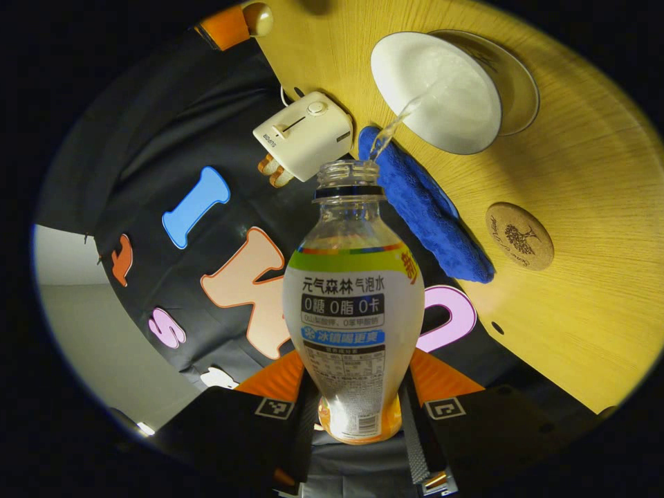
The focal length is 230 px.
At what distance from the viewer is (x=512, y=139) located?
0.100 meters

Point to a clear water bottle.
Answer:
(353, 291)

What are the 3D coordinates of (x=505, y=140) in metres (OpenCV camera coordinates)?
(0.126, -0.095, 0.107)

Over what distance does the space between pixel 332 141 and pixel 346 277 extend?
1.102 feet

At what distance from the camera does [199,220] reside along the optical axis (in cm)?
62.0

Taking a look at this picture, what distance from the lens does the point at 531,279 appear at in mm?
192

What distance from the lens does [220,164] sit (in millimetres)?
580

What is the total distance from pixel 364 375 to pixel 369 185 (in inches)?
3.44

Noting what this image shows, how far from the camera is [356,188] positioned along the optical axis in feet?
0.272

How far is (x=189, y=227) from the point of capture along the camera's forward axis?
2.012ft

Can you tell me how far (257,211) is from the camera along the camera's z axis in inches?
22.92

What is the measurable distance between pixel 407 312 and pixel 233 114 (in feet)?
2.380

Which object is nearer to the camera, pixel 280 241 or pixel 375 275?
pixel 375 275

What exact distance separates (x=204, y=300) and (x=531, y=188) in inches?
31.16

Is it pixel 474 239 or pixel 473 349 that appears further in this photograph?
pixel 473 349

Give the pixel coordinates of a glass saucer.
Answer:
(523, 90)

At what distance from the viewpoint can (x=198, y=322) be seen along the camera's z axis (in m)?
0.614

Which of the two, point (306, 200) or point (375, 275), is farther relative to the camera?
point (306, 200)

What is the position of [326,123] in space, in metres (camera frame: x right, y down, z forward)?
(-0.015, -0.223, 0.296)

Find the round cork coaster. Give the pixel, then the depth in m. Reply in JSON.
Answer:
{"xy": [519, 236], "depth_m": 0.171}

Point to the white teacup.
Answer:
(436, 90)
